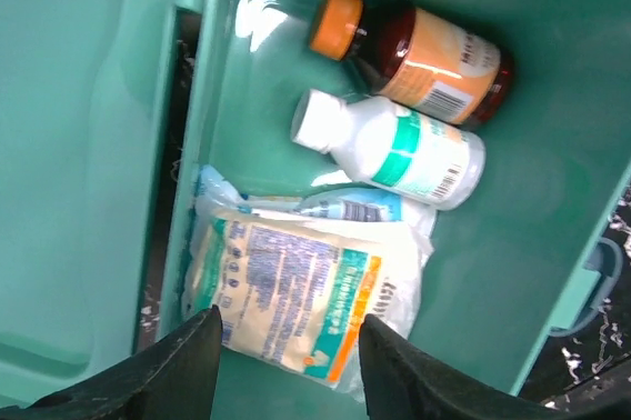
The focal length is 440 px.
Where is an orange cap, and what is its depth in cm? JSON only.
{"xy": [336, 26], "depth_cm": 20.2}
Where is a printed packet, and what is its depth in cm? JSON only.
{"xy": [301, 296], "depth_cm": 22.5}
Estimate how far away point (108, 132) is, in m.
0.14
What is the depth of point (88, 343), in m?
0.19
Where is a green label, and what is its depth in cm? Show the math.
Location: (399, 151)
Edge pixels: (385, 185), (416, 113)
Size in the image = √((416 − 385)² + (185 − 113)²) = 78 px
Real size ≈ 3.9 cm
Depth = focal length × real size ÷ size in the image = 440 × 3.9 ÷ 78 = 22.0 cm
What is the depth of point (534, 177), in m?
0.20
